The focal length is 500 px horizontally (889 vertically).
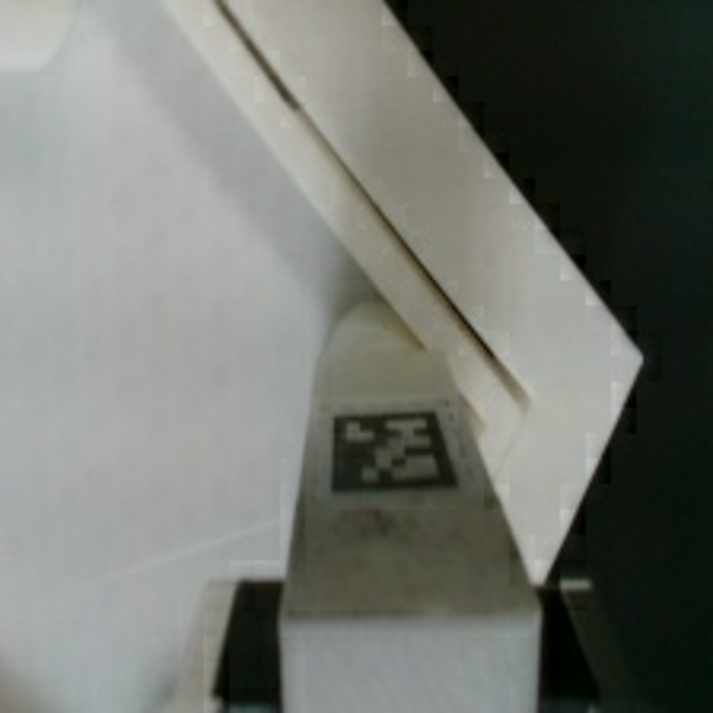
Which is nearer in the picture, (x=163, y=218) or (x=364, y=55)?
(x=364, y=55)

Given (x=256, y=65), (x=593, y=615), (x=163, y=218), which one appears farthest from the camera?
(x=163, y=218)

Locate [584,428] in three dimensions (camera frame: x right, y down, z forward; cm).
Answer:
(5.5, 1.1, 12.5)

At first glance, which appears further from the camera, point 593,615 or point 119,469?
point 119,469

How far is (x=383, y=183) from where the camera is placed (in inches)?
4.55

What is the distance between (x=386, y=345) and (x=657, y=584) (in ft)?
0.347

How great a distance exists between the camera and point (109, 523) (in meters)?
0.152

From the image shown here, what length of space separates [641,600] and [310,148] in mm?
134

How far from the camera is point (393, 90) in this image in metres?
0.113

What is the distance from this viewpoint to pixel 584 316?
0.122 metres

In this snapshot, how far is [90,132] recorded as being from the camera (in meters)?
0.135

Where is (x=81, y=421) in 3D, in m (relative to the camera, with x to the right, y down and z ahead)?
(-0.082, 0.012, 0.147)

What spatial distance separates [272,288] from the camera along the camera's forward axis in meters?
0.143

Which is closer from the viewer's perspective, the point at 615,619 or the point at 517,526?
the point at 517,526

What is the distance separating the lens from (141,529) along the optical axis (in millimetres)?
152

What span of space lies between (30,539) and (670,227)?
19.6 cm

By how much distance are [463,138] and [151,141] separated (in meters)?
0.083

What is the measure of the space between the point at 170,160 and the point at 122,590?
7.6 centimetres

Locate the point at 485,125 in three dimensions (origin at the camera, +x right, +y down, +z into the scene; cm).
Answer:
(3.5, -3.5, 14.1)

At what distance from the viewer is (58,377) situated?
5.69 inches

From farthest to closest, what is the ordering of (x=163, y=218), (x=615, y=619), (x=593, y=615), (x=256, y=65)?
(x=615, y=619) → (x=163, y=218) → (x=256, y=65) → (x=593, y=615)

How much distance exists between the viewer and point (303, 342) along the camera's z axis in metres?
0.146

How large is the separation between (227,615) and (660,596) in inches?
5.81
